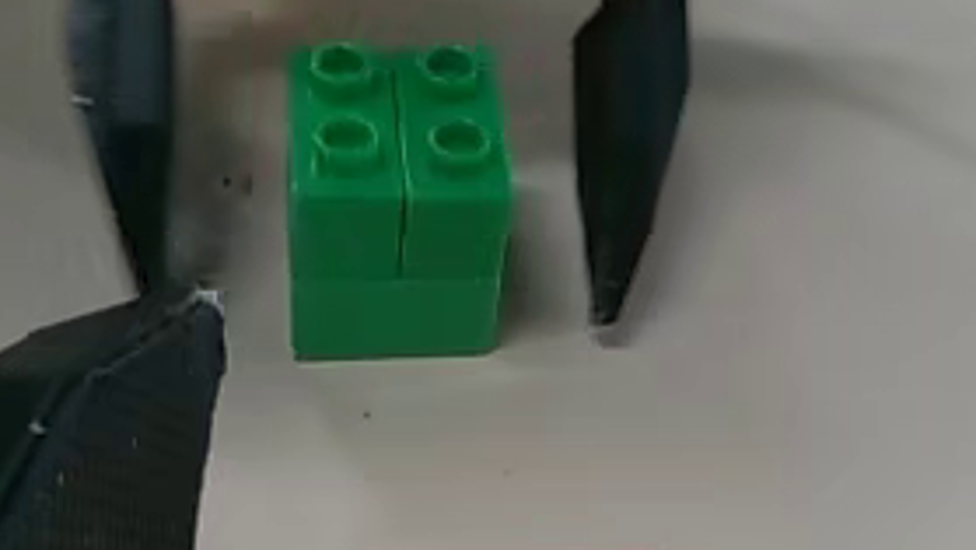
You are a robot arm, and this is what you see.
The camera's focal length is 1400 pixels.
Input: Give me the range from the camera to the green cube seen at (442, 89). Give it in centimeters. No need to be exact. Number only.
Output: 21
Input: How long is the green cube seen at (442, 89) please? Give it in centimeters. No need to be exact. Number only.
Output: 3
